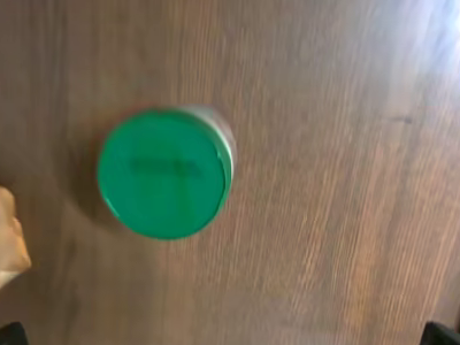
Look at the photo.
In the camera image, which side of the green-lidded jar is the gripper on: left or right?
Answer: right
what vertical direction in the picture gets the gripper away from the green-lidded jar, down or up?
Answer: down
